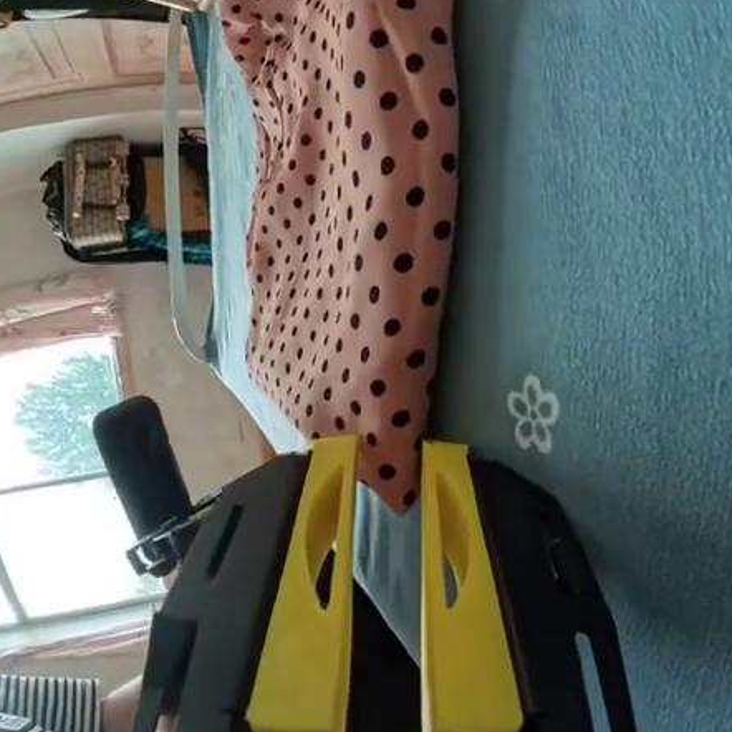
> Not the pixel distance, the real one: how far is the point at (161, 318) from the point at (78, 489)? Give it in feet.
6.1 feet
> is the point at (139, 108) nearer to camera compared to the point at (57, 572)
yes
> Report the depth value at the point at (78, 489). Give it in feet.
12.6 feet from the camera.
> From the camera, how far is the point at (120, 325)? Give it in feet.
11.5 feet from the camera.
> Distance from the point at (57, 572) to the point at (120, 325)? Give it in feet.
I get 9.0 feet.
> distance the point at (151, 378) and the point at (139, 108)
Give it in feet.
It's about 7.4 feet.
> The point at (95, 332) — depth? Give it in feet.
11.3 feet or so.
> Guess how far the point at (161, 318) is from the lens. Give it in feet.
Somewhere near 11.9 feet.
